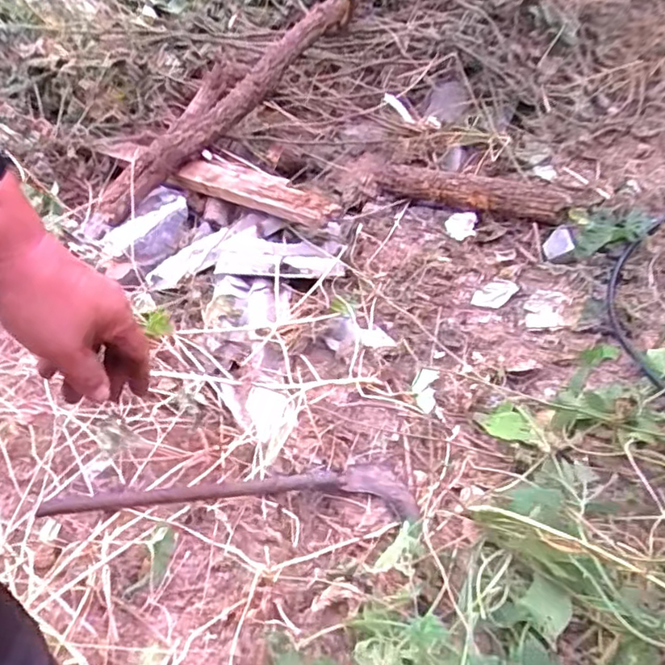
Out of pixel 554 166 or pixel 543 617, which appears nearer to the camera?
pixel 543 617

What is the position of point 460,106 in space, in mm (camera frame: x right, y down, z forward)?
(320, -564, 1503)

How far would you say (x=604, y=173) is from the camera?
1.303 meters

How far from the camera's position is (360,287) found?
116.4 centimetres

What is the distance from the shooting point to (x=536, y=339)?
1045 mm

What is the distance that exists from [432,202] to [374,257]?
0.670 feet

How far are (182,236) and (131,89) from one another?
516mm

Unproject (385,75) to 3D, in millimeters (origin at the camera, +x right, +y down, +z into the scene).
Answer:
(155, -752, 1758)

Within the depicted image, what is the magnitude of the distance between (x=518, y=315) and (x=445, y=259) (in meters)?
0.216

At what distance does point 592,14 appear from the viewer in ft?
5.297

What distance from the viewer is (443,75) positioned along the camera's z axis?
1471 millimetres

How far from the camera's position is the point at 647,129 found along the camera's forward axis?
1.415 meters

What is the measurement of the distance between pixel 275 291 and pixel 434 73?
2.376 ft

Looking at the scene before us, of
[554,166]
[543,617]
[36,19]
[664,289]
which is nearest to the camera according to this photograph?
[543,617]

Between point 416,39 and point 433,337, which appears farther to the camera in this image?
point 416,39

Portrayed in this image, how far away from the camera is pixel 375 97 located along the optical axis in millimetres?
1660

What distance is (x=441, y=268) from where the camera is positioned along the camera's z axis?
121.6 centimetres

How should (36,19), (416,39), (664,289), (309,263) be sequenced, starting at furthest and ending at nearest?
(36,19), (416,39), (309,263), (664,289)

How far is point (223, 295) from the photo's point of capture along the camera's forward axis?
46.63 inches

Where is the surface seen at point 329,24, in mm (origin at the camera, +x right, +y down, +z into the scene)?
(-7, -817, 1594)

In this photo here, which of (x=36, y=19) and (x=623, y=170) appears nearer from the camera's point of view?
(x=623, y=170)

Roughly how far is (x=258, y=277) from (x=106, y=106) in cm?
73.7

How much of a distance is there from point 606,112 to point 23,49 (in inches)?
59.79
